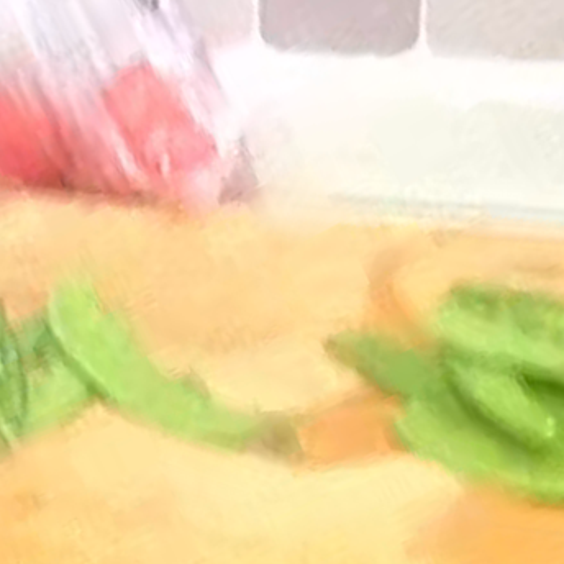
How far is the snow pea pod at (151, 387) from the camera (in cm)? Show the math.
Edge pixels: (50, 296), (287, 456)
Real span: about 8.3 cm
Apparent span = sqrt((287 - 50)^2 + (456 - 296)^2) = 286 px
Focal length: about 1280 px
Distance = focal length * real span / apparent span = 1280 * 8.3 / 286 = 37.1 cm
